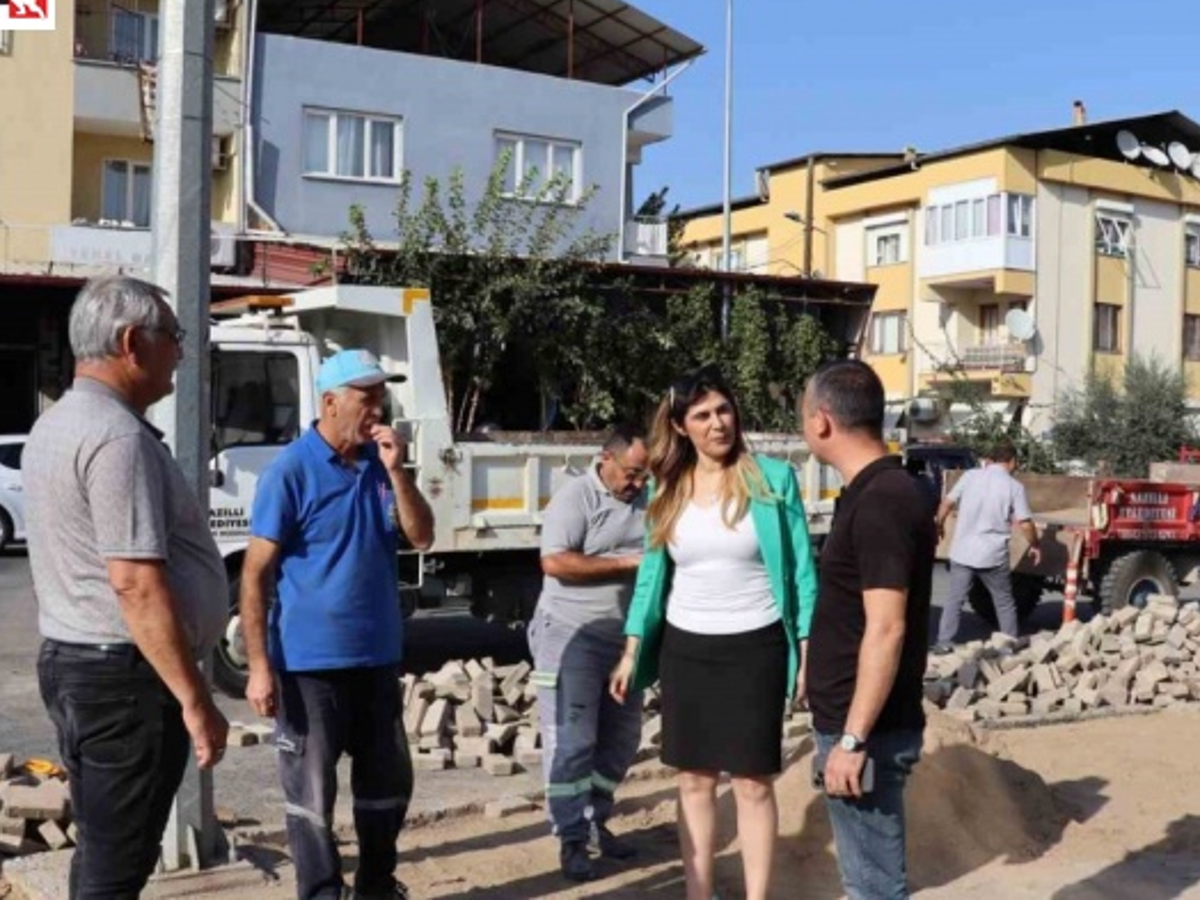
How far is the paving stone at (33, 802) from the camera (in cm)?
564.5
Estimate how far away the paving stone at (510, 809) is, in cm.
661.7
